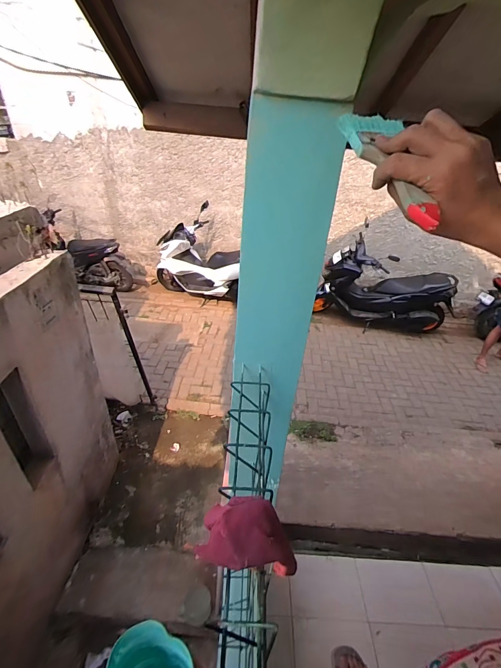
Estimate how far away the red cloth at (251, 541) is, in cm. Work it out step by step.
Edges: (193, 551), (292, 551)
True span parallel to the image plane ≈ 17.8 cm
Span in the image = 292 - 193 = 99 px
Focal length ≈ 330 px
Depth = focal length · true span / span in the image = 330 · 17.8 / 99 = 59.3 cm
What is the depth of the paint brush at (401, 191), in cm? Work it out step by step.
Edges: (345, 114), (436, 228)
True span parallel to the image plane ≈ 14.5 cm
Span in the image = √((436 - 345)² + (228 - 114)²) = 146 px
Depth = focal length · true span / span in the image = 330 · 14.5 / 146 = 32.8 cm
